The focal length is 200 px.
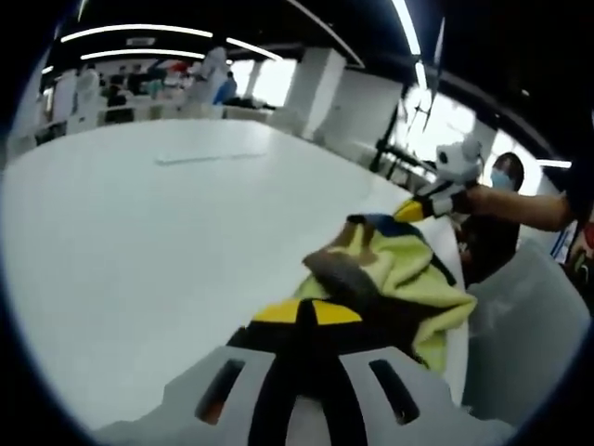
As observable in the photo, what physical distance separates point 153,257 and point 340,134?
4755 millimetres

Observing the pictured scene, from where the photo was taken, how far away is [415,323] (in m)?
0.130

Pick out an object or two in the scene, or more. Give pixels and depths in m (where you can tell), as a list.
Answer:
- masked person (506, 177)
- garment (408, 279): 0.176 m

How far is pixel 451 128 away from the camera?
3.060 m

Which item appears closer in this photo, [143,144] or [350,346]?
[350,346]

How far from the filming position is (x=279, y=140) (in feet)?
2.491

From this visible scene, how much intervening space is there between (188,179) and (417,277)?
35.8 centimetres

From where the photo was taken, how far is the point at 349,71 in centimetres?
380.5

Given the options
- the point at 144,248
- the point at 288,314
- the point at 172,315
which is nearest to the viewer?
the point at 288,314

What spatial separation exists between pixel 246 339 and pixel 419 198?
1.025 feet

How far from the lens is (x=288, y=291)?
17.0 centimetres

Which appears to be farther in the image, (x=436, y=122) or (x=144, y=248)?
(x=436, y=122)

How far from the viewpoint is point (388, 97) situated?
3562 mm

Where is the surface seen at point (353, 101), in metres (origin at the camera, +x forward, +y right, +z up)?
(3.983, 1.140, 2.742)

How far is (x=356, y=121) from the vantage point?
13.322 ft

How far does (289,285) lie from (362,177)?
0.537 m

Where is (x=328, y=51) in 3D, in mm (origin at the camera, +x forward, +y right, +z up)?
(3077, 497, 3551)

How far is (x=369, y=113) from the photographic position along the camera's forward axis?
152.63 inches
